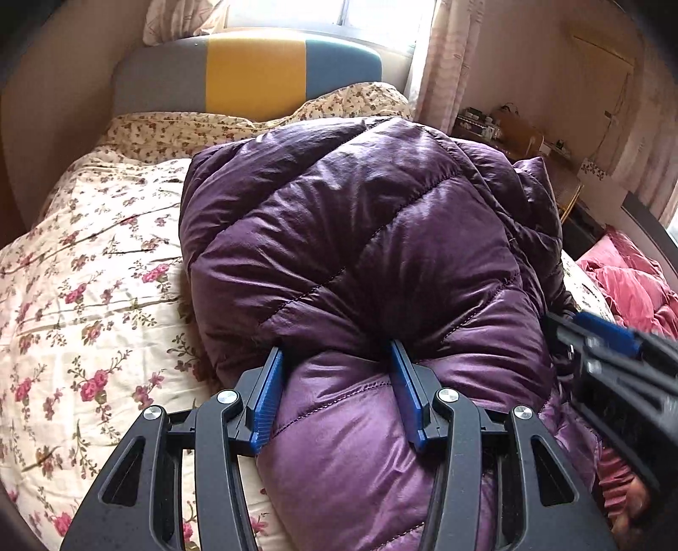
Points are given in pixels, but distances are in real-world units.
the spot at (257, 206) to the spot at (185, 97) straight line = 903 mm
range the spot at (491, 176) to the spot at (556, 295) = 94 mm
distance camera to the spot at (257, 206) = 135 mm
farthest of the spot at (491, 176) and the spot at (185, 97) = the spot at (185, 97)
depth to the spot at (556, 295) = 136 mm
nearest pick (the spot at (428, 354), the spot at (401, 146)) = the spot at (428, 354)
camera depth of the spot at (214, 352) = 131 mm
